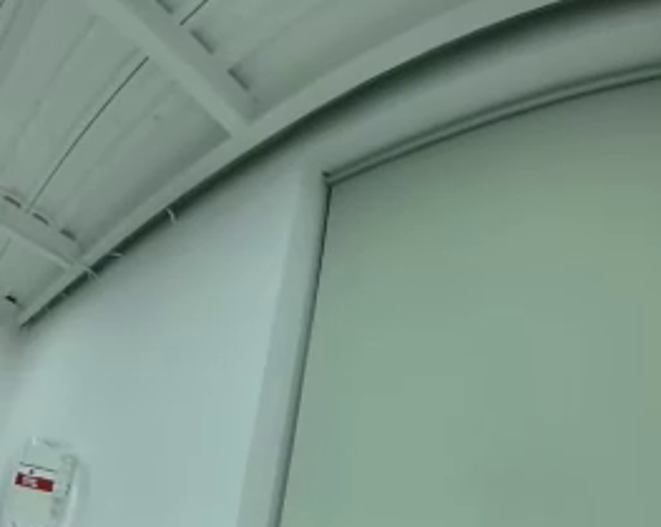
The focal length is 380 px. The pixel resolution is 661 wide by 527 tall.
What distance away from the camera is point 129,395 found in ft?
4.546

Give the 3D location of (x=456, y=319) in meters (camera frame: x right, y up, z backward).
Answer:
(0.331, -0.138, -0.988)

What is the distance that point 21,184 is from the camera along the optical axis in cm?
217.1

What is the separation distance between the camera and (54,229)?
2.507 metres

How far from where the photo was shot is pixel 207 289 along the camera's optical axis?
146.7cm

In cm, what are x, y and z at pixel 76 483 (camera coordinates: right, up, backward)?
(-113.3, -91.8, -126.9)

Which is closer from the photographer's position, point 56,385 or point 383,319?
point 383,319

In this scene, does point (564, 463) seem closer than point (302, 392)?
Yes

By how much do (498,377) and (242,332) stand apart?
0.766m

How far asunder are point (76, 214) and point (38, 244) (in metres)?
0.391

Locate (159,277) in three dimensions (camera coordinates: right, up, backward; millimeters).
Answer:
(-855, -41, -1832)

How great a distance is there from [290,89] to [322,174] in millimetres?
395

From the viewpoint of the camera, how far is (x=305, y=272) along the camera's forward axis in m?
1.348

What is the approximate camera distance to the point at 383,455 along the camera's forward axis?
85.2 centimetres

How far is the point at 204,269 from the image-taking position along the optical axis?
61.96 inches

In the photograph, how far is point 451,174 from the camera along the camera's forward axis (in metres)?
1.339

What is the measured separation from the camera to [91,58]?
157.8 cm

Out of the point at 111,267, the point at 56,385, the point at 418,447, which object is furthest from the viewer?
the point at 111,267

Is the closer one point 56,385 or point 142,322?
point 142,322

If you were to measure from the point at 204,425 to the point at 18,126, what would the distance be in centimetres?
207.9

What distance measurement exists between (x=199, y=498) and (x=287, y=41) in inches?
67.52

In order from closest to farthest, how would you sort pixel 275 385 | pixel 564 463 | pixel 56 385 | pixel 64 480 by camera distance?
pixel 564 463 → pixel 275 385 → pixel 64 480 → pixel 56 385

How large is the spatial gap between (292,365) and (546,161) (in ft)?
3.293
